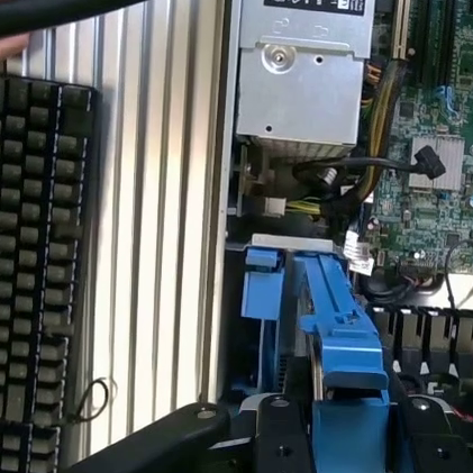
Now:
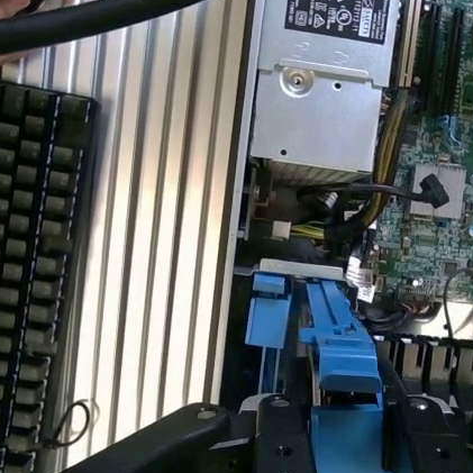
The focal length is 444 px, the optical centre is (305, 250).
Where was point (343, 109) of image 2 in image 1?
[325, 83]
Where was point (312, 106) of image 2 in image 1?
[295, 81]
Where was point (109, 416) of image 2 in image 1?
[127, 391]
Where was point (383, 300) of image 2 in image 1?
[386, 274]
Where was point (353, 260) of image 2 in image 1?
[350, 234]
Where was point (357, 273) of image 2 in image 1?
[355, 247]
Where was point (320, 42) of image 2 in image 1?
[300, 17]
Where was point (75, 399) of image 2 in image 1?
[95, 377]
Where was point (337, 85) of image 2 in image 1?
[319, 60]
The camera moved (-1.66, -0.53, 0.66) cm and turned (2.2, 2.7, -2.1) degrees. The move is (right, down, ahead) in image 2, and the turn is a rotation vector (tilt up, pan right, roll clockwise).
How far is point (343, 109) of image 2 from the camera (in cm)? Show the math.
In image 1: (325, 83)
Lens distortion: small
Without the rotation = (325, 83) rotated by (-2.2, -2.7, 2.1) degrees = (310, 103)
Disparity in x = 310 - 343 = -33 px
Pixels from centre = 310 - 305 = 5 px
Depth = (focal length × move right - pixels from centre × move ahead) / disparity = (444 × (-1.66) - 5 × 0.66) / (-33) = (-737.04 - 3.3) / (-33) = -740.34 / (-33) = 22.4 cm
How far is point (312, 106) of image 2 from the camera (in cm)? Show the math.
In image 1: (295, 81)
Lens distortion: small
Without the rotation = (295, 81) rotated by (-2.2, -2.7, 2.1) degrees = (280, 99)
Disparity in x = 280 - 312 = -32 px
Pixels from centre = 280 - 305 = -25 px
Depth = (focal length × move right - pixels from centre × move ahead) / disparity = (444 × (-1.66) - (-25) × 0.66) / (-32) = (-737.04 - (-16.5)) / (-32) = -720.54 / (-32) = 22.5 cm
